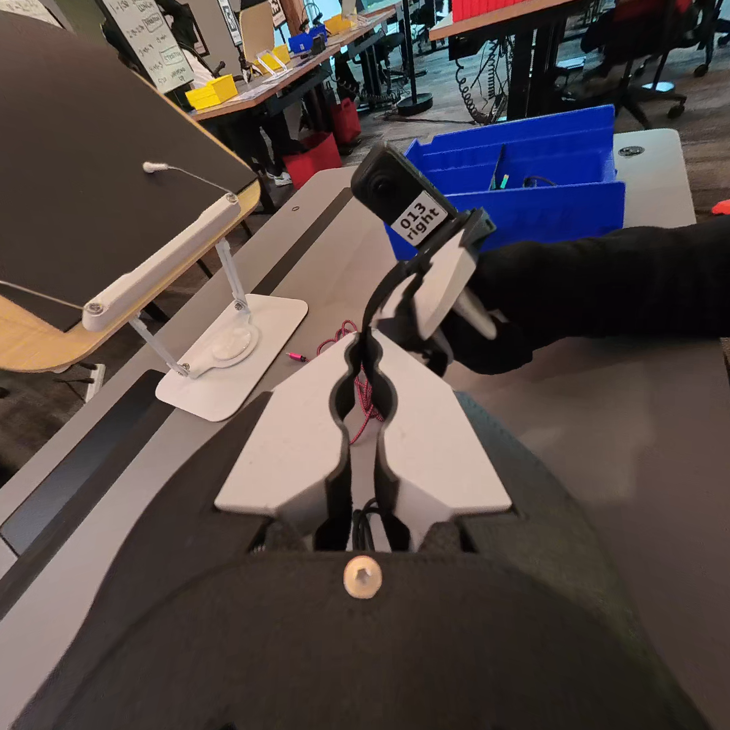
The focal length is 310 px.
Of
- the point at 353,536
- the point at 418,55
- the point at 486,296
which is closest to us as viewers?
the point at 486,296

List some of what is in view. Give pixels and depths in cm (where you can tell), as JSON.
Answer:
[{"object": "blue bin", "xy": [533, 189], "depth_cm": 34.0}, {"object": "red braided usb-c cable", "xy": [365, 403]}, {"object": "white stand", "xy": [233, 355], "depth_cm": 44.7}]

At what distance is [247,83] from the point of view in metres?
2.315

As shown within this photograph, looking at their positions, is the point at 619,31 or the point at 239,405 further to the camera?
the point at 619,31

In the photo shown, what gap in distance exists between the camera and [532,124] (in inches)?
18.06

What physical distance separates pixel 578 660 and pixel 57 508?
0.540 m

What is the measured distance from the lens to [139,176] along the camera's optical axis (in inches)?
13.19

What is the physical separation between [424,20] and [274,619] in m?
6.298

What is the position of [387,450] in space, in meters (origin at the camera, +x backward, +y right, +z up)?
(-0.076, 0.006, -0.021)

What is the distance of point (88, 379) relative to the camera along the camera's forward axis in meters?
1.318

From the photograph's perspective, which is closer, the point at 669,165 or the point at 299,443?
the point at 299,443

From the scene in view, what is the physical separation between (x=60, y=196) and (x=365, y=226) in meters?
0.438

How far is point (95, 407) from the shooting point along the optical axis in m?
0.475

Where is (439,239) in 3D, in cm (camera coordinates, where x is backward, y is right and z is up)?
(-22.4, 5.4, 9.2)

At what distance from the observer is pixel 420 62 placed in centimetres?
455.4

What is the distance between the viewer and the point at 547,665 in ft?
0.133

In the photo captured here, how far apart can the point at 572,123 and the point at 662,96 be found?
2.457m

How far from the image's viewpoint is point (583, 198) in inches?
13.04
